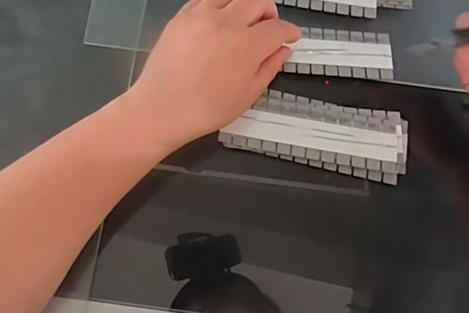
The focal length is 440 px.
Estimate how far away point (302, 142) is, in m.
0.315
